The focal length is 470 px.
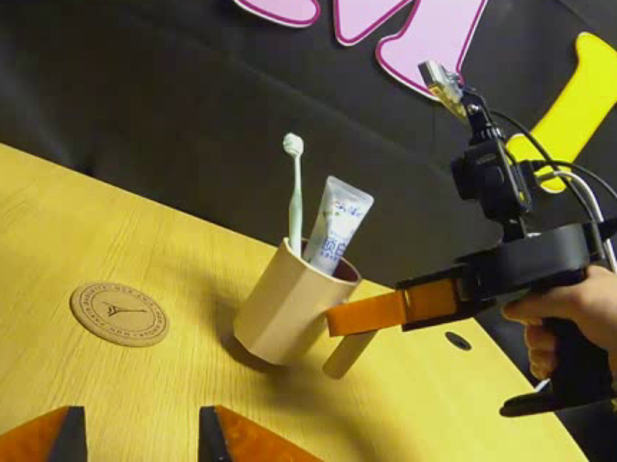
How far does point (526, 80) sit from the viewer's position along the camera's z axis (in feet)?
2.145

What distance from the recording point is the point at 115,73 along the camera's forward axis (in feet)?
1.741

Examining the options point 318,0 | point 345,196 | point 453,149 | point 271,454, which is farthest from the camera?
point 453,149

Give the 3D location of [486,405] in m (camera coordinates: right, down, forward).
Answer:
(0.270, 0.269, 0.573)

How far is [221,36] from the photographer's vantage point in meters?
0.524

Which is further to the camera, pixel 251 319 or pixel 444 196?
pixel 444 196

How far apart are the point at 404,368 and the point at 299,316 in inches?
9.75

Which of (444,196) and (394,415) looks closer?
(394,415)

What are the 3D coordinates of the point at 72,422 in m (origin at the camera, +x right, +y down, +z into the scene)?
(-0.072, 0.074, 0.124)

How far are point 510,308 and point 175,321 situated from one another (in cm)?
30.0

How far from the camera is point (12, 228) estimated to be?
1.322ft

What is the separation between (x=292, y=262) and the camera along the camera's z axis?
38.7 cm

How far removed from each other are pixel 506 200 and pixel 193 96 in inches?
16.84

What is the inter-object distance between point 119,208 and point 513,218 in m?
0.493

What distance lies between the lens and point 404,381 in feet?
1.739

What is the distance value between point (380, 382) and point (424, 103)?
1.384 feet

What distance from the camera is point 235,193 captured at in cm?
66.9

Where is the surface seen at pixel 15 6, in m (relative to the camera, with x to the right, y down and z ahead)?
(-0.357, -0.341, 0.438)

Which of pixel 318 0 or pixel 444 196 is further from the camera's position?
pixel 444 196

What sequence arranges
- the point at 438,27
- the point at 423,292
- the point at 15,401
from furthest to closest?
the point at 438,27 > the point at 423,292 > the point at 15,401

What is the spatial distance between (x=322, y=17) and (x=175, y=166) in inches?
12.43

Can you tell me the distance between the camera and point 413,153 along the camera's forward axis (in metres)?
0.671

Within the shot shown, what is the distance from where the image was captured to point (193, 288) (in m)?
0.496
